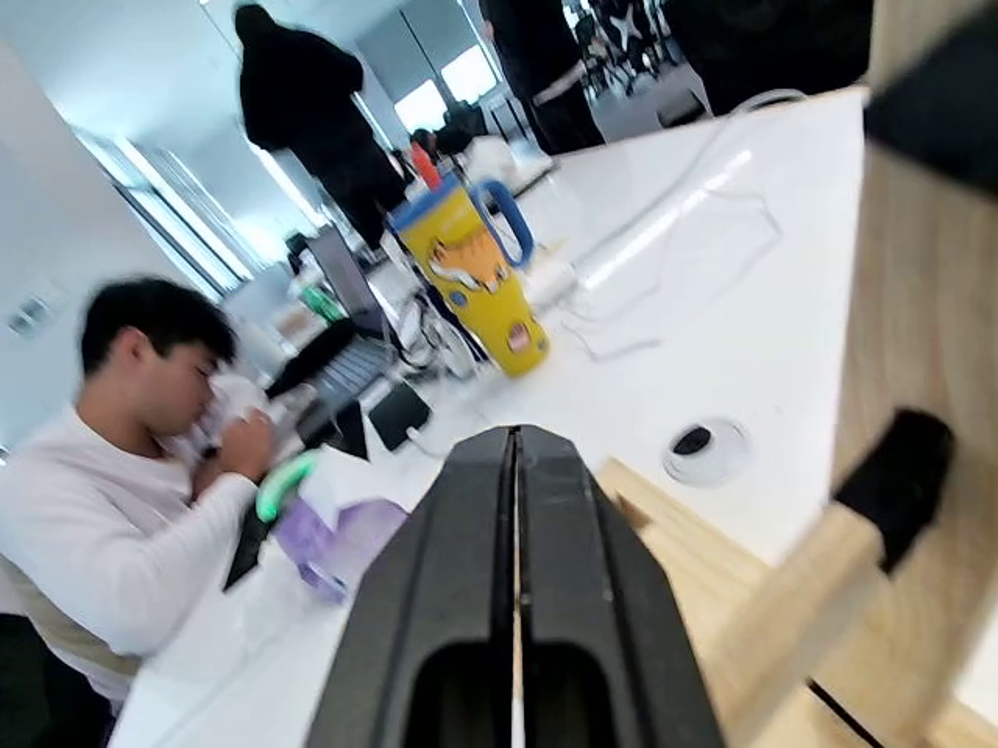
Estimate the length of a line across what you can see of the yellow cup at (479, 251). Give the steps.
Actual size ~ 21.1 cm
Endpoints: (436, 189), (548, 351)
Apparent size = sqrt((548 - 436)**2 + (351 - 189)**2) = 197 px
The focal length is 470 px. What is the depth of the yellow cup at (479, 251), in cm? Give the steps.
Depth = focal length * actual size / apparent size = 470 * 21.1 / 197 = 50.3 cm
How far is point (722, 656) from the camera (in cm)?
10.4
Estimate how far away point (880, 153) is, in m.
0.074
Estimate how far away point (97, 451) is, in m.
0.771
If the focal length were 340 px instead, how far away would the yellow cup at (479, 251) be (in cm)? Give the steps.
Depth = focal length * actual size / apparent size = 340 * 21.1 / 197 = 36.4 cm
